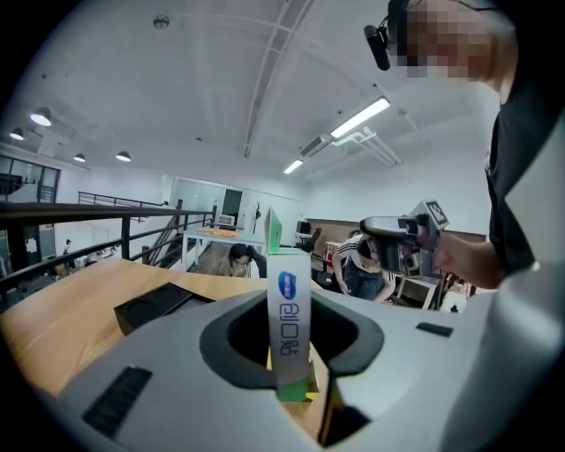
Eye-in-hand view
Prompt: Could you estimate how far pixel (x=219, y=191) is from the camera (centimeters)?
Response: Looks like 551.7 cm.

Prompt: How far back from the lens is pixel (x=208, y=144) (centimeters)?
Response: About 435.3 cm.

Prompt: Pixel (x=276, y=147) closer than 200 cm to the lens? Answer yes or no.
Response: No.

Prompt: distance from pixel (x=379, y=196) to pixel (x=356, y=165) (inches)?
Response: The distance is about 51.0 in.

